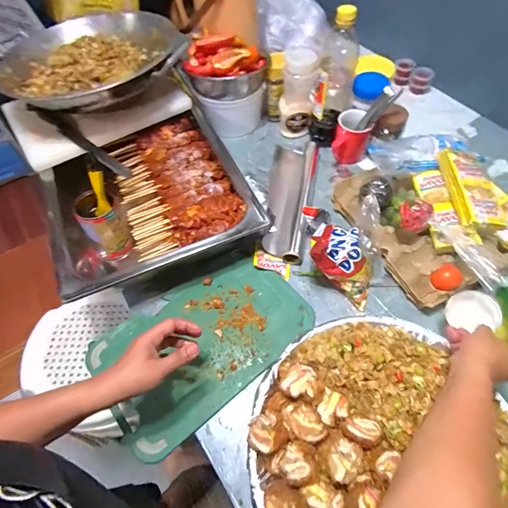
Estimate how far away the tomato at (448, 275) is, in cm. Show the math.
Opposite edges: (429, 277), (463, 277)
True span ≈ 5.6 cm
Span in the image = 463 - 429 = 34 px
Focal length ≈ 340 px
Depth = focal length · true span / span in the image = 340 · 5.6 / 34 = 56.0 cm
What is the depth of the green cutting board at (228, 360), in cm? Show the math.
Opposite edges: (121, 443), (299, 293)
True span ≈ 38.9 cm
Span in the image = √((299 - 121)² + (443 - 293)²) = 233 px
Depth = focal length · true span / span in the image = 340 · 38.9 / 233 = 56.8 cm
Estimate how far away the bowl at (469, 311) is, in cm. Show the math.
Opposite edges: (444, 311), (501, 311)
True span ≈ 8.7 cm
Span in the image = 501 - 444 = 57 px
Depth = focal length · true span / span in the image = 340 · 8.7 / 57 = 51.9 cm
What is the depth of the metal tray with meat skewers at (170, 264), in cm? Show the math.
Opposite edges: (58, 290), (261, 204)
True span ≈ 43.5 cm
Span in the image = √((261 - 58)² + (290 - 204)²) = 220 px
Depth = focal length · true span / span in the image = 340 · 43.5 / 220 = 67.2 cm
